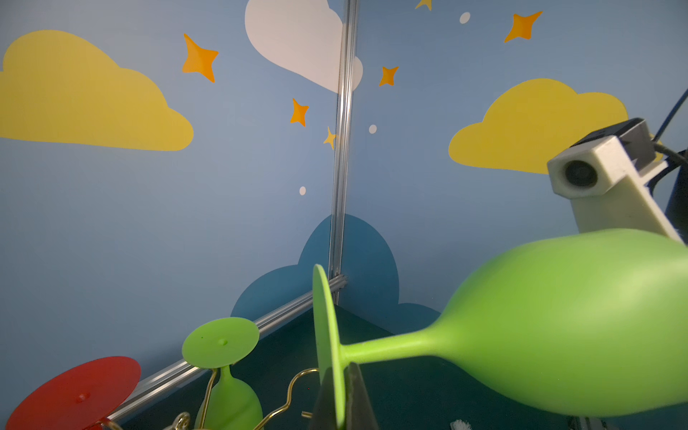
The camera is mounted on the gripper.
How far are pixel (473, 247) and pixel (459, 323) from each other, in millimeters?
around 605 mm
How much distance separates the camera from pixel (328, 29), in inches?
around 26 in
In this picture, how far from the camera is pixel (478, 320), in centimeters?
around 10 cm
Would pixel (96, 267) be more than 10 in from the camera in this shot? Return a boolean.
true
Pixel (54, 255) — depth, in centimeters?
around 35 cm
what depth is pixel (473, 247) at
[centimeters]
around 63 cm
